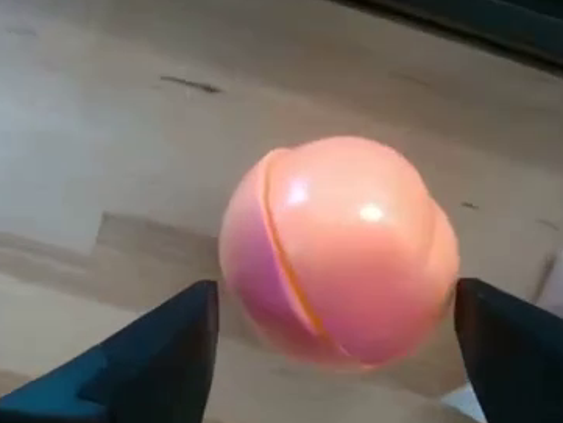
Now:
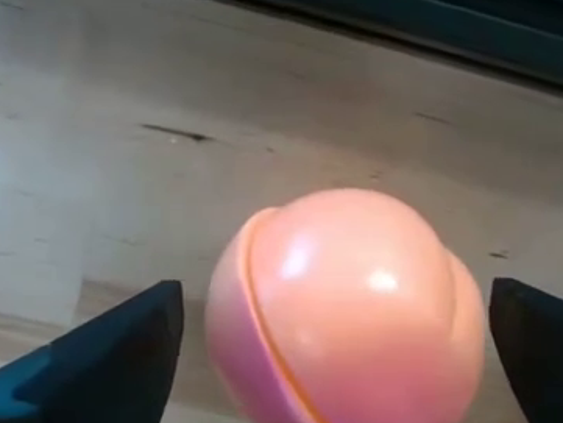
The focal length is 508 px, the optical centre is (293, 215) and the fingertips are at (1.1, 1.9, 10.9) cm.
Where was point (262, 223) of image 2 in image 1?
[277, 160]
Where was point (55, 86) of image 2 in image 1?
[87, 40]
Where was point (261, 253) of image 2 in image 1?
[277, 184]
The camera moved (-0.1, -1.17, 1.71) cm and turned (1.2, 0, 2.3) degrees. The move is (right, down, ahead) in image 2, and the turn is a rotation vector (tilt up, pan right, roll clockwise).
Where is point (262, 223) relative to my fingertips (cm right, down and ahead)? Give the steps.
In image 1: (277, 160)
Lens distortion: small
Without the rotation = (277, 160) rotated by (-1.2, 0, -2.3) degrees = (275, 171)
Disparity in y = 171 - 223 = -52 px
Pixels from centre = 171 - 215 = -44 px
Depth = (focal length * move down - pixels from centre * move ahead) / disparity = (508 * (-1.17) - (-44) * 1.71) / (-52) = (-594.36 - (-75.24)) / (-52) = -519.12 / (-52) = 10.0 cm
Right of the camera = (x - centre x) * depth / focal length = (262 - 293) * 10.0 / 508 = -0.6 cm
Down from the camera = (y - centre y) * depth / focal length = (223 - 215) * 10.0 / 508 = 0.2 cm
Offset = (right, down, depth) - fingertips = (-0.6, 0.2, 10.0) - (1.1, 1.9, 10.9) = (-1.7, -1.7, -0.9) cm
Would the fingertips close on that exact spot? no
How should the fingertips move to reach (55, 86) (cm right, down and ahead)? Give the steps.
In image 1: (87, 40)
Lens distortion: small
Without the rotation = (87, 40) rotated by (-1.2, 0, -2.3) degrees = (82, 60)
Disparity in x = 82 - 55 = 27 px
Pixels from centre = 82 - 293 = -211 px
Depth = (focal length * move right - pixels from centre * move ahead) / disparity = (508 * (-0.1) - (-211) * 1.71) / 27 = (-50.8 - (-360.81)) / 27 = 310.01 / 27 = 11.5 cm
Right of the camera = (x - centre x) * depth / focal length = (55 - 293) * 11.5 / 508 = -5.4 cm
Down from the camera = (y - centre y) * depth / focal length = (86 - 215) * 11.5 / 508 = -2.9 cm
Offset = (right, down, depth) - fingertips = (-5.4, -2.9, 11.5) - (1.1, 1.9, 10.9) = (-6.5, -4.8, 0.6) cm
Would the fingertips close on that exact spot? no
